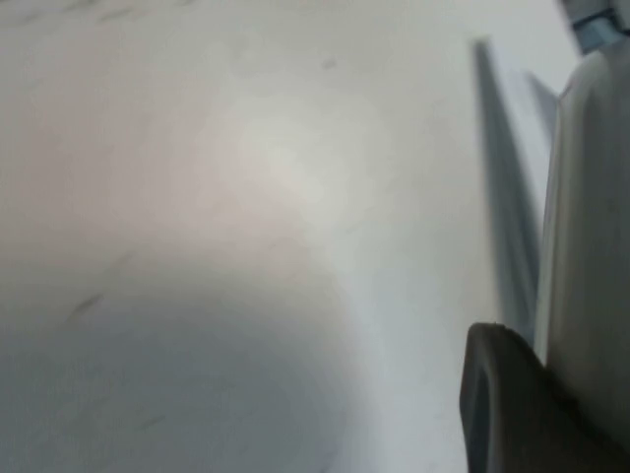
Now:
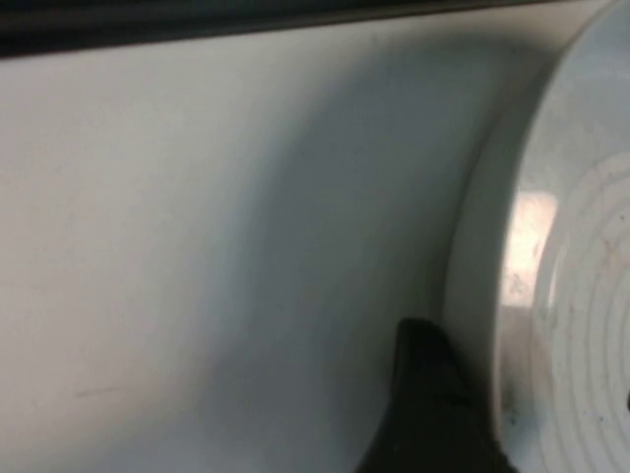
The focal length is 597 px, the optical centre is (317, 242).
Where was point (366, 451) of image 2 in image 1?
on the gripper
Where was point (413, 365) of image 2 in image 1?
on the gripper
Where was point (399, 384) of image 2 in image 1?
on the gripper
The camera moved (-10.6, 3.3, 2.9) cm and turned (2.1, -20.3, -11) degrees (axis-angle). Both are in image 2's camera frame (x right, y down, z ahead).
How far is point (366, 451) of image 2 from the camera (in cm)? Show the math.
Match in image 1: it moves with the camera, so can't triangulate
Depth by eye ≈ 6.8 cm
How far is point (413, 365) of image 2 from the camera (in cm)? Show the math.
Match in image 1: it moves with the camera, so can't triangulate
Depth by eye ≈ 9.5 cm
